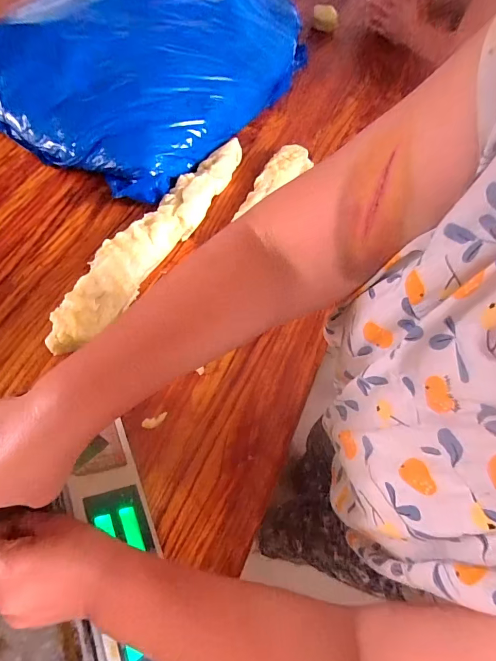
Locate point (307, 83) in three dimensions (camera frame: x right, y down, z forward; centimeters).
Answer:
(14.5, -62.7, 96.8)

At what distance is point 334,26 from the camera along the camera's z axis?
1.088 meters

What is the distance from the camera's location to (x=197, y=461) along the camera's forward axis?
0.491m

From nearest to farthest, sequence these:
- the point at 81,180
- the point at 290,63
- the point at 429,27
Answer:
the point at 81,180
the point at 290,63
the point at 429,27

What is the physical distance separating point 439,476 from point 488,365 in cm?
6.9

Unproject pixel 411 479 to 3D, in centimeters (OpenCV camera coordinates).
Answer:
(9.9, 9.2, 23.3)

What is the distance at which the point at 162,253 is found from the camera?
605mm

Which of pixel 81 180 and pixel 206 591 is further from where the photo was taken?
pixel 81 180

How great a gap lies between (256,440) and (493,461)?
1.159 ft

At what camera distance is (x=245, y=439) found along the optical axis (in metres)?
0.518

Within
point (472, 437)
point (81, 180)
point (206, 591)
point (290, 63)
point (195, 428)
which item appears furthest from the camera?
point (290, 63)

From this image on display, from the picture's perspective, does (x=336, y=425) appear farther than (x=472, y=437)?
Yes

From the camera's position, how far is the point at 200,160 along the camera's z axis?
73.2cm

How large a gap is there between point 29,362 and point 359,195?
1.716 feet

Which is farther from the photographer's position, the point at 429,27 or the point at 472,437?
the point at 429,27

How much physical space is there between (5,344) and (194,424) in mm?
326

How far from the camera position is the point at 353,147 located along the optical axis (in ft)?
0.836

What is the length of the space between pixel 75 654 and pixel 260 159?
2.729 feet

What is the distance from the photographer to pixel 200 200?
684mm

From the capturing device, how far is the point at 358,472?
0.273m

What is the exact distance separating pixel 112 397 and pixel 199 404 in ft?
0.922

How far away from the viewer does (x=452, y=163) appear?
8.79 inches

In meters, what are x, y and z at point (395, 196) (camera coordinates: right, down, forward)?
(0.089, -0.081, 0.235)
